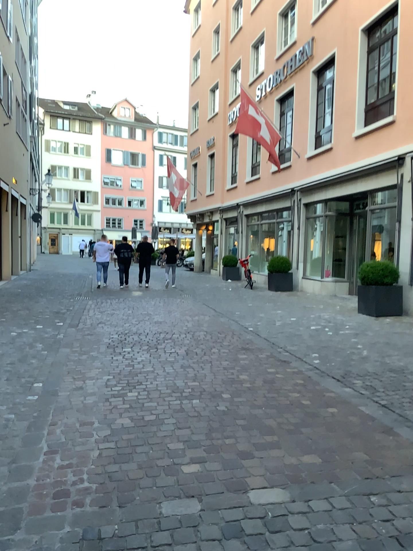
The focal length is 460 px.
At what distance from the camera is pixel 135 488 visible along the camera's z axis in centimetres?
245

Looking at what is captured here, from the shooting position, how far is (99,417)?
345cm

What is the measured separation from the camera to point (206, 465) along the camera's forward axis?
269 centimetres

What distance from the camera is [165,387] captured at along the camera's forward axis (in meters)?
4.22

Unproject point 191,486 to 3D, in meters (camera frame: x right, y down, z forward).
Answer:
(-0.08, 1.16, 2.46)

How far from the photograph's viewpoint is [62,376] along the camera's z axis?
4.54m

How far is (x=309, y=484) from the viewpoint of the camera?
8.15ft

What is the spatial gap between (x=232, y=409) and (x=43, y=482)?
61.8 inches

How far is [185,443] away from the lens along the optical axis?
2.99 m

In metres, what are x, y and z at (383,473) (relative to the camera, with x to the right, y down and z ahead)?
(1.02, 1.17, 2.63)

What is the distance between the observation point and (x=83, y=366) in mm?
4930

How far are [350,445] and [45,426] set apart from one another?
214 centimetres

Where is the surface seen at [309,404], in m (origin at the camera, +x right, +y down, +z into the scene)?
(0.86, 1.12, 3.81)

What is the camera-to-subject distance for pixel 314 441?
305 cm

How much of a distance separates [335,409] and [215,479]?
5.12 ft
